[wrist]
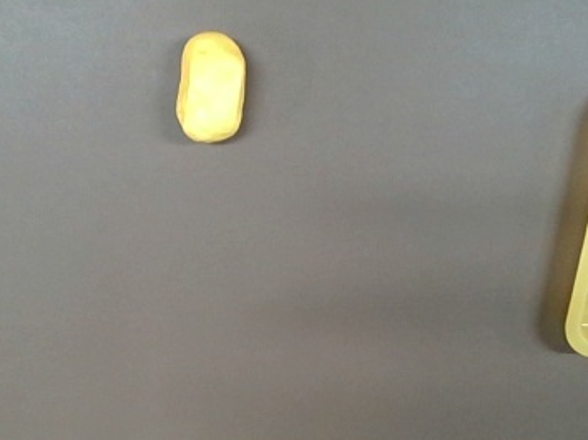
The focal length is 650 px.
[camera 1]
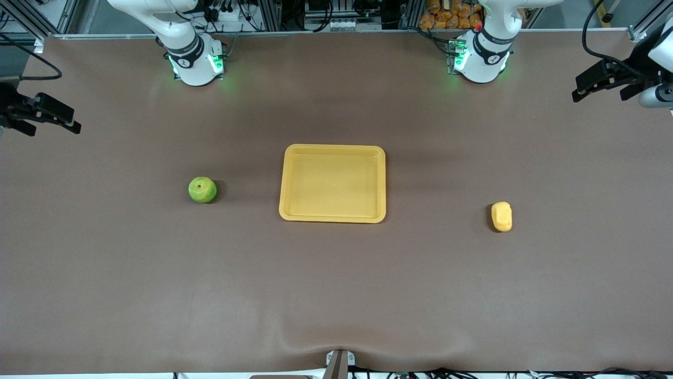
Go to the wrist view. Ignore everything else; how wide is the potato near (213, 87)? 5.8 centimetres.
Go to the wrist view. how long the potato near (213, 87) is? 9.3 centimetres.
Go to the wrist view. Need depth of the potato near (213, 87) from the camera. 53.7 centimetres.
